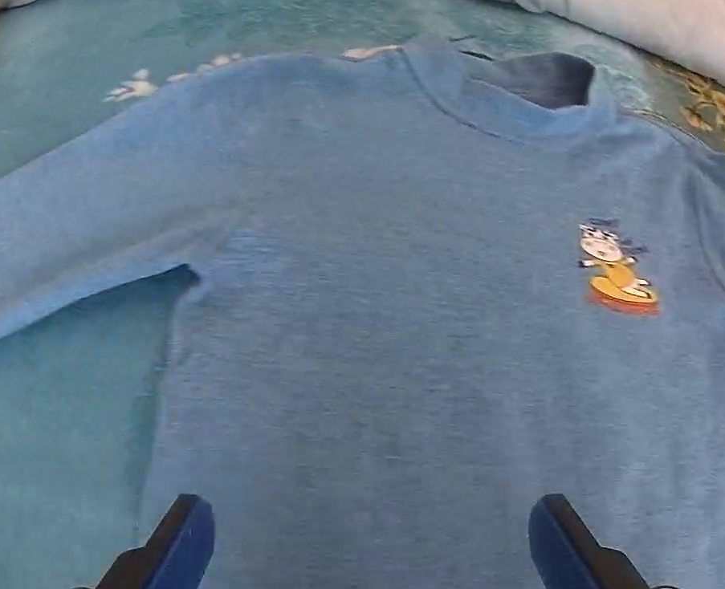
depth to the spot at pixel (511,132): 26.8 cm
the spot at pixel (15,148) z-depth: 24.9 cm
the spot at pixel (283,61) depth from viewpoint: 27.1 cm
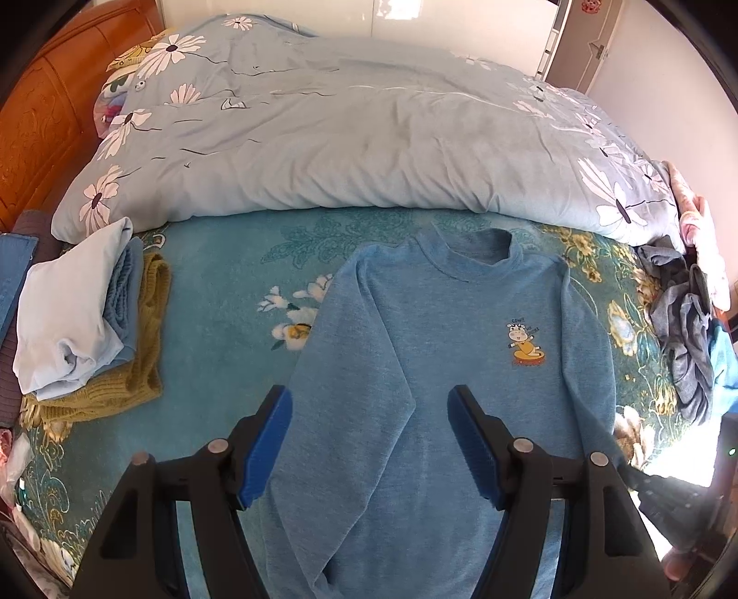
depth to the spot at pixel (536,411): 25.7 cm
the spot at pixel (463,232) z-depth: 36.2 cm
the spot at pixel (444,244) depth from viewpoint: 32.0 cm
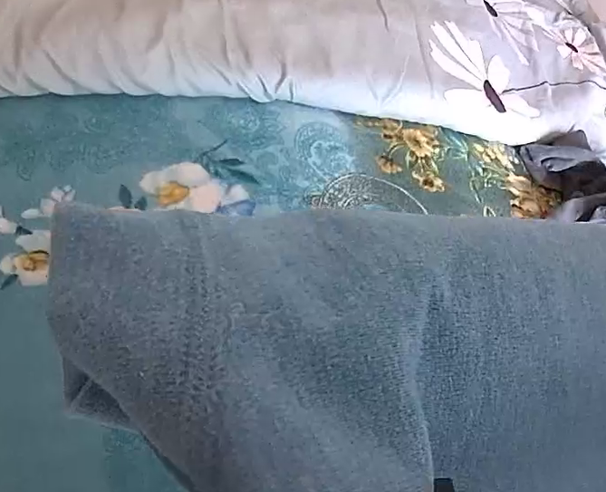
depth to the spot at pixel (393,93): 61.8 cm
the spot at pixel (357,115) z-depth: 64.3 cm
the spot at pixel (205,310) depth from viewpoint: 8.8 cm
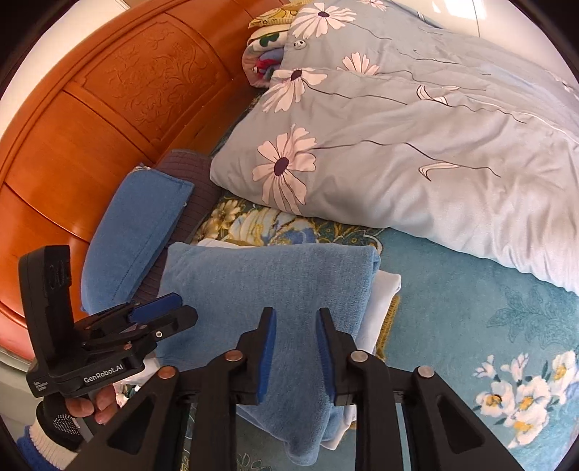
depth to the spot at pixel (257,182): 36.6 cm
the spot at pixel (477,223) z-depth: 18.8 cm
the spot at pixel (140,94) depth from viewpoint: 34.7 cm
